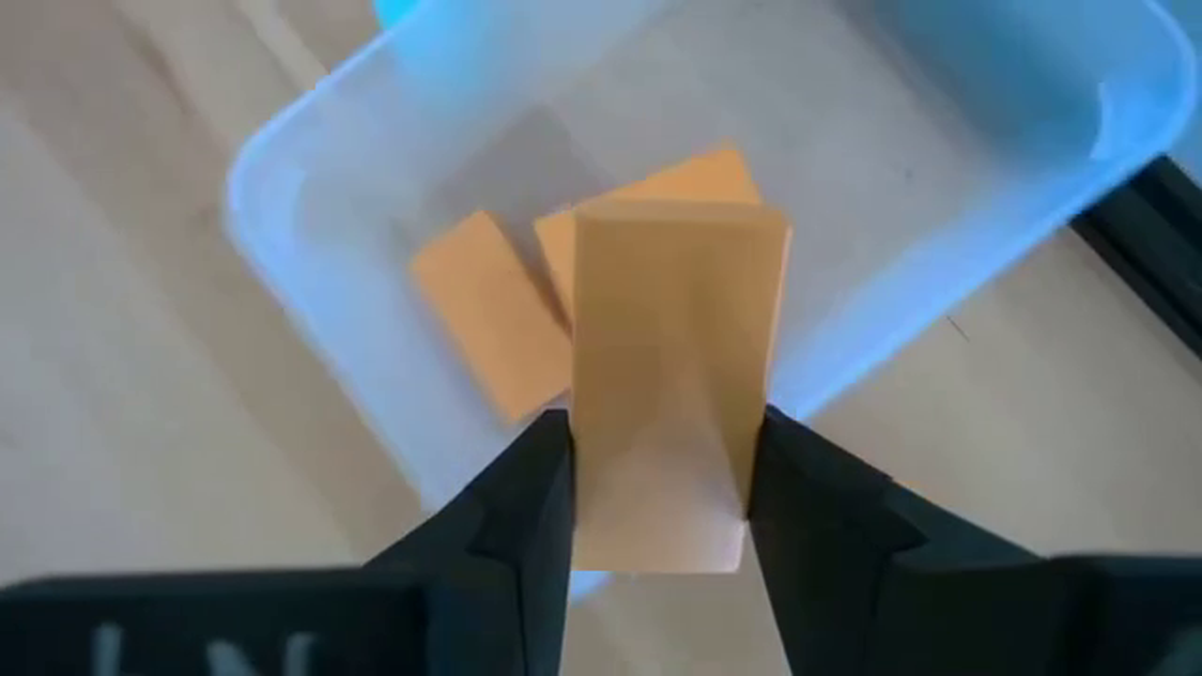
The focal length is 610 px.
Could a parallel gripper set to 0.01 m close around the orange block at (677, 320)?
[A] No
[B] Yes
[A]
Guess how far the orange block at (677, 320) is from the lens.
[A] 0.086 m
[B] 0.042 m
[A]
